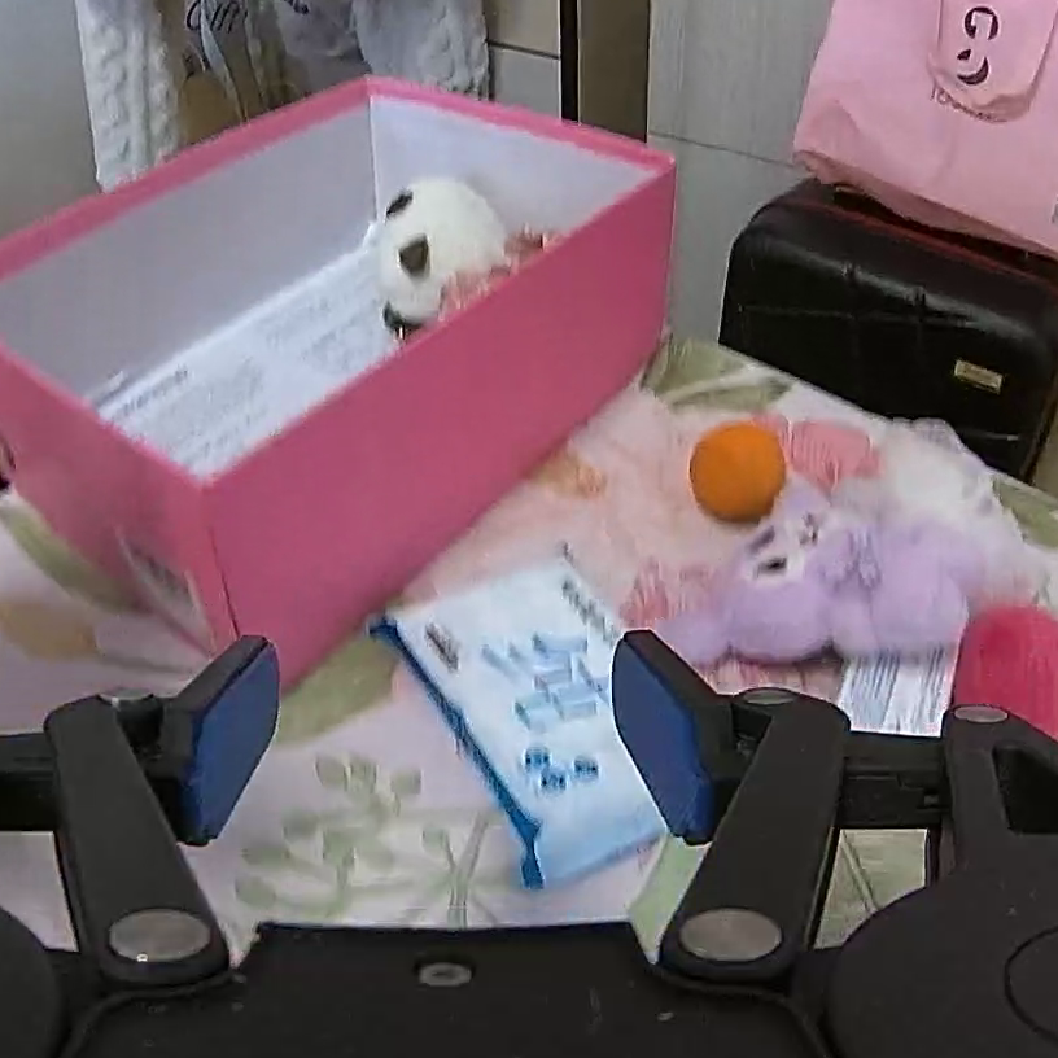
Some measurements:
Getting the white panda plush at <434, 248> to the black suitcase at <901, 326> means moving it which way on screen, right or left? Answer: right
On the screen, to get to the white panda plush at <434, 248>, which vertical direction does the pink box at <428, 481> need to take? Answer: up
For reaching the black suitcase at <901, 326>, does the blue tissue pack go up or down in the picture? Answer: up
